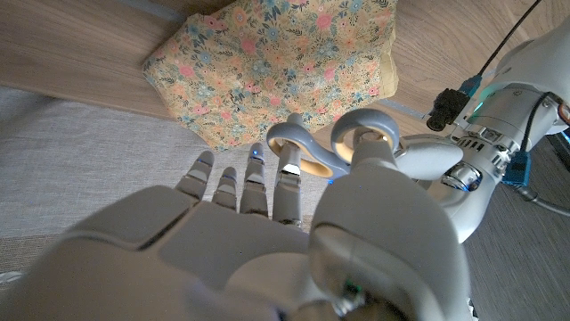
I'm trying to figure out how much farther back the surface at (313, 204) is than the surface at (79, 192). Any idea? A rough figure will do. 246 mm
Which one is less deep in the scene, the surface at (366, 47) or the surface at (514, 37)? The surface at (366, 47)
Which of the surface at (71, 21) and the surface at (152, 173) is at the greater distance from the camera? The surface at (152, 173)
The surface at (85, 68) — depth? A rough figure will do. 370 mm
